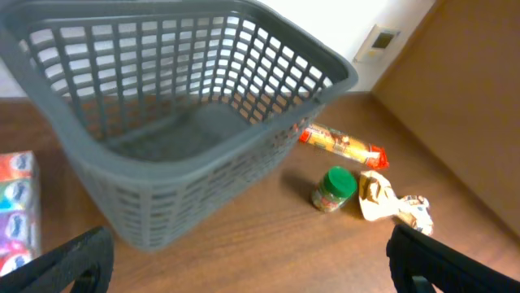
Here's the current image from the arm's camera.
Does the green-lidded jar measure more than 2.5 cm in width? Return a boolean. True
Which direction, right or left, gets the green-lidded jar over to the basket at 179,88? Left
Relative to the photo, should the green-lidded jar be pushed down or up so it arrives at the basket at 179,88? Up
